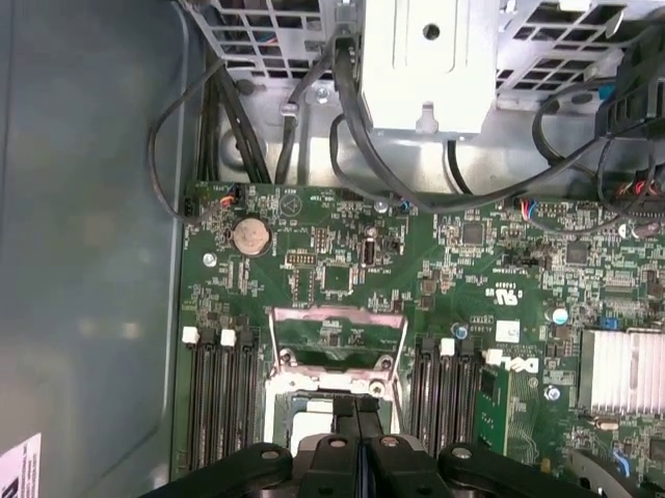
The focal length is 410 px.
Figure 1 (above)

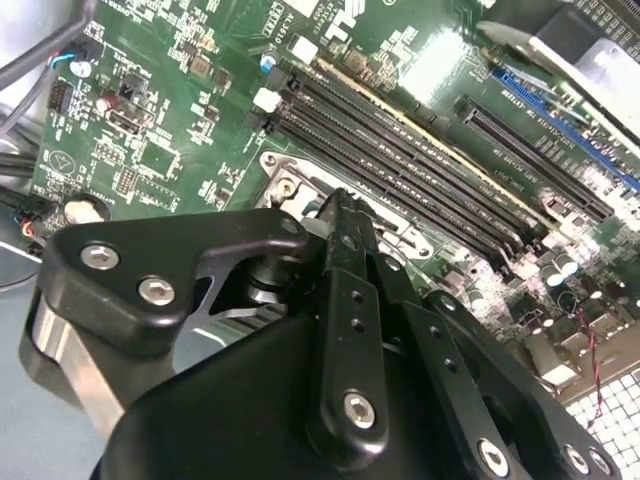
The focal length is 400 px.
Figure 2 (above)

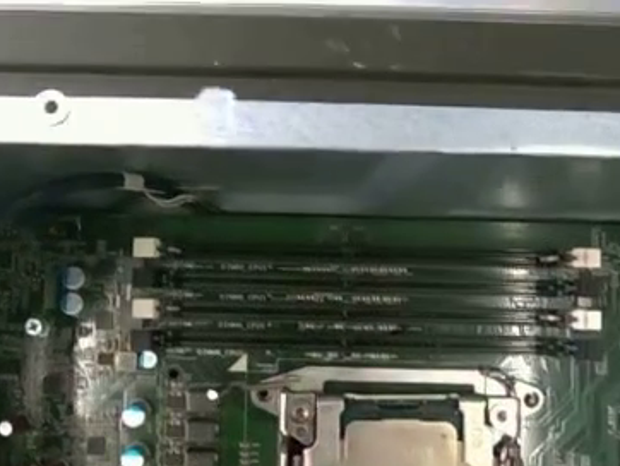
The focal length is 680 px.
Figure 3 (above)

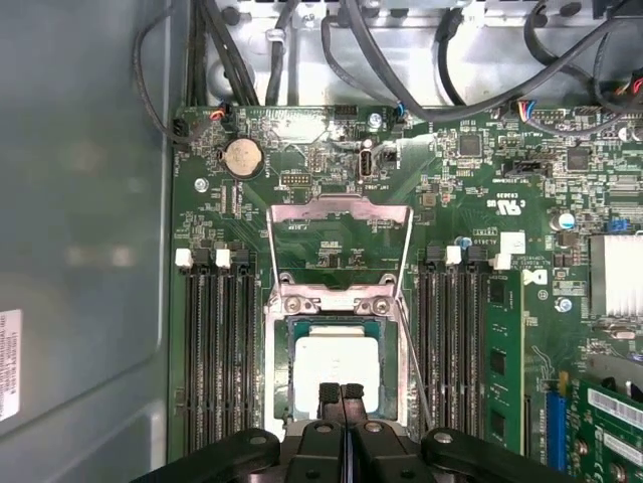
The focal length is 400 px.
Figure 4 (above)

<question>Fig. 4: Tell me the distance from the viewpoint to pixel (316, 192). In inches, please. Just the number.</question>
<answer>8.5</answer>
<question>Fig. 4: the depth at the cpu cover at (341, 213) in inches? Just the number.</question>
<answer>8.5</answer>
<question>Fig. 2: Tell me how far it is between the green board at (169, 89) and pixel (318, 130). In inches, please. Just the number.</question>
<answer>2.6</answer>
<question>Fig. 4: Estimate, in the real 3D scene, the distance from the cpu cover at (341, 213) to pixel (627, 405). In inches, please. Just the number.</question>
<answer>5.9</answer>
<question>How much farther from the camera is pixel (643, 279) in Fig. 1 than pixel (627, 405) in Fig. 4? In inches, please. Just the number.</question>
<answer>2.6</answer>
